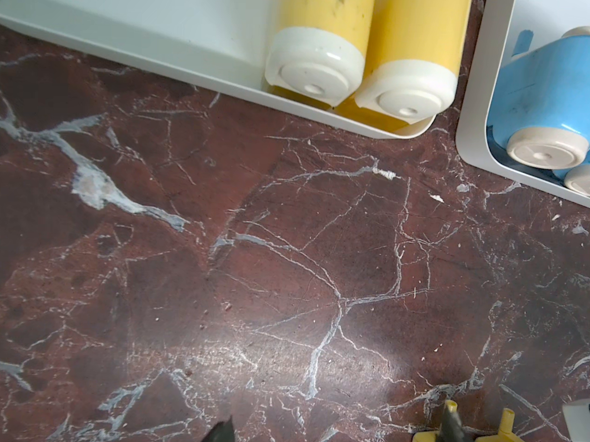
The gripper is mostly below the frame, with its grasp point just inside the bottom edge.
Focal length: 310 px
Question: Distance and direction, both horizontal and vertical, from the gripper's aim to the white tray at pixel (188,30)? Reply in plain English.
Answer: To line the gripper up with the white tray at pixel (188,30), it should move 0.091 metres to the left and 0.118 metres up.

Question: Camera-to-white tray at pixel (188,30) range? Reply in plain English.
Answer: The camera is separated from the white tray at pixel (188,30) by 0.194 metres.

